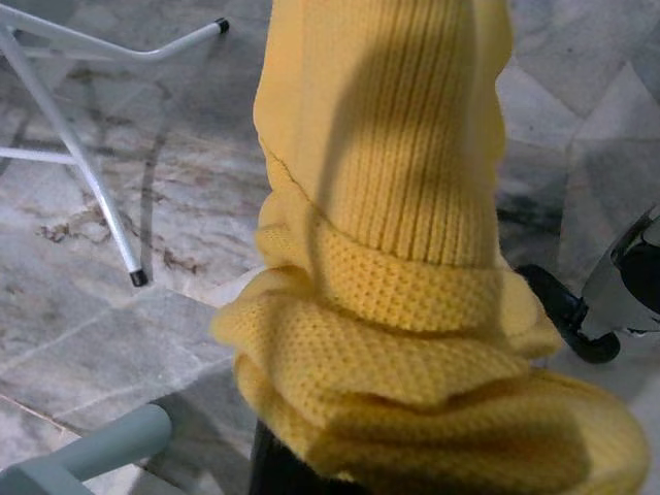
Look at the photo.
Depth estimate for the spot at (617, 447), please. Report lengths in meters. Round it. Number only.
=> 0.06
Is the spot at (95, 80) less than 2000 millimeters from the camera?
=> yes
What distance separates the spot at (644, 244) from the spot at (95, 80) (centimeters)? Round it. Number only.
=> 105
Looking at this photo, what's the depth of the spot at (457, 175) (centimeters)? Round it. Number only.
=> 6
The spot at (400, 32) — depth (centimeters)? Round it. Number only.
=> 6
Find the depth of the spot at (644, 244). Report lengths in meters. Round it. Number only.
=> 0.38
